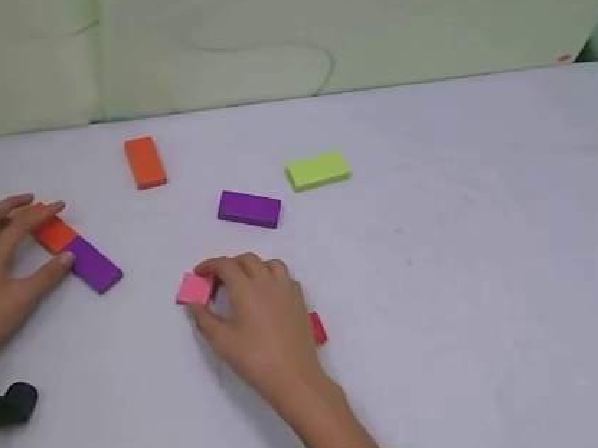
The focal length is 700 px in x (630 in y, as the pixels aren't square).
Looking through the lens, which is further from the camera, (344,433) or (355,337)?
(355,337)

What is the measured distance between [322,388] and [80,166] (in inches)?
13.61

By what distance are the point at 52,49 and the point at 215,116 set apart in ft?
0.675

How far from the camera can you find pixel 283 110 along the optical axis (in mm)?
784

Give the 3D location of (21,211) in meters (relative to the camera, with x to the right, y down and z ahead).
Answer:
(-0.267, -0.011, 0.653)

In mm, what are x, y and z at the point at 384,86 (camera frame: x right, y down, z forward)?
(96, -174, 807)

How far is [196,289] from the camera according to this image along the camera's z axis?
652 mm

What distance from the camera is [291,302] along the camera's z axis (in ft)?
2.032

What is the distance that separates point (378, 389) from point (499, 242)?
8.15 inches

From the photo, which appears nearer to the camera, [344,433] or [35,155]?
[344,433]

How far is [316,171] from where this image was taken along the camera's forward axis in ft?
2.427

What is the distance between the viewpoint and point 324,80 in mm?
773

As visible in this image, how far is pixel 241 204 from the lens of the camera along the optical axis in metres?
0.703

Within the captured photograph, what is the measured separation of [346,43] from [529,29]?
198mm

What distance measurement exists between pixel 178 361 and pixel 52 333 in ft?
0.384

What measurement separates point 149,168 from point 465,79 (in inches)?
15.34

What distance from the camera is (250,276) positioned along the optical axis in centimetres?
61.9

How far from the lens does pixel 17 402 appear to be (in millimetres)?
579

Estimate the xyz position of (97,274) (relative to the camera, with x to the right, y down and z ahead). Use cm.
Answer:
(-18.9, 5.3, 65.2)

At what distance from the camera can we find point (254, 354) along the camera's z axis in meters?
0.561
